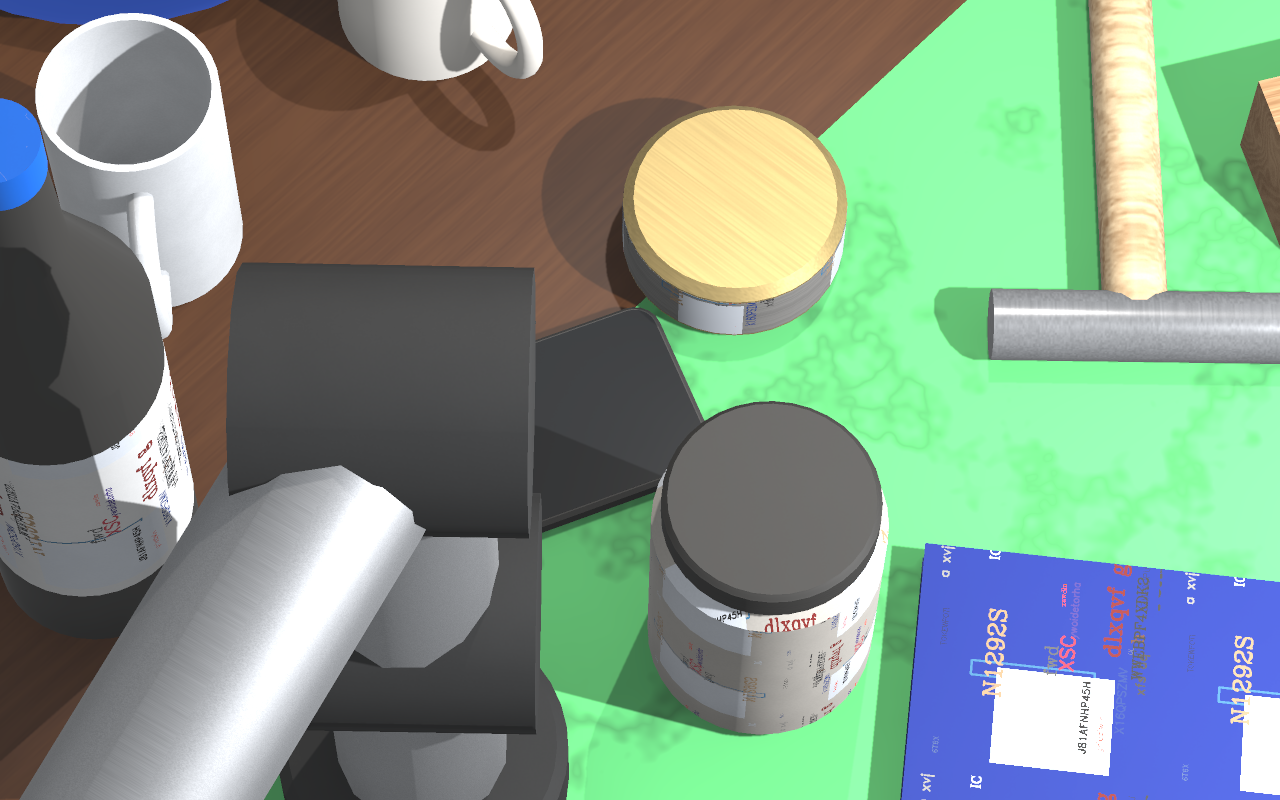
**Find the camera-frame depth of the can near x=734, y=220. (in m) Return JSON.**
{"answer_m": 1.51}

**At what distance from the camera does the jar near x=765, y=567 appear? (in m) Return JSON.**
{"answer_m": 1.35}

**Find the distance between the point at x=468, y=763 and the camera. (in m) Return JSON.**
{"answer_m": 1.37}

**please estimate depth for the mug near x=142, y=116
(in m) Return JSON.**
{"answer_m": 1.53}

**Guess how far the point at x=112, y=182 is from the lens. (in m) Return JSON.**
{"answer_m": 1.44}

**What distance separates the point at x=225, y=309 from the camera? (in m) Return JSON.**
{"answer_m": 1.53}

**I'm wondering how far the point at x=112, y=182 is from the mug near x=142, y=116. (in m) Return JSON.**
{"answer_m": 0.09}

